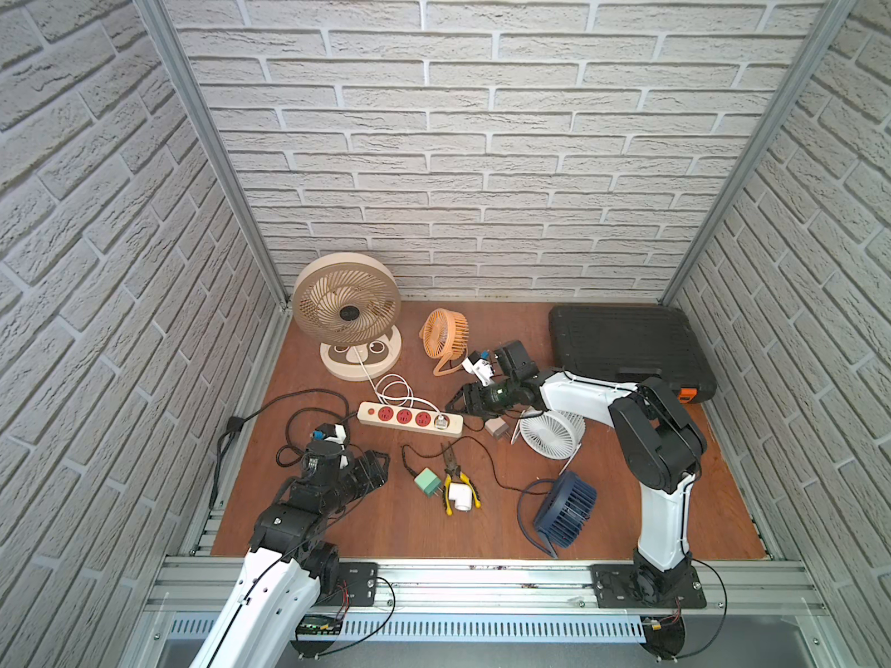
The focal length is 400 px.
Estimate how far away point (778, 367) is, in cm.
83.8
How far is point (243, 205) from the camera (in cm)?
99.6
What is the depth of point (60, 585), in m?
0.57
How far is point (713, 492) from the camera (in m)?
0.87
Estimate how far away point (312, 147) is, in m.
0.91
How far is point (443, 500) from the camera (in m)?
0.85
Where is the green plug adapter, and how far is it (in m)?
(426, 480), 0.859 m
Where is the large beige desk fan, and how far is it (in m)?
(349, 303), 0.873 m
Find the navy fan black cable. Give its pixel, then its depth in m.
(543, 479), 0.886 m
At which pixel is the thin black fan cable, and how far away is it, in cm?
(414, 474), 87.8 cm
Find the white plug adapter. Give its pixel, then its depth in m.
(461, 493), 0.842 m
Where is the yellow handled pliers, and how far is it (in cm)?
(452, 471), 88.6 cm
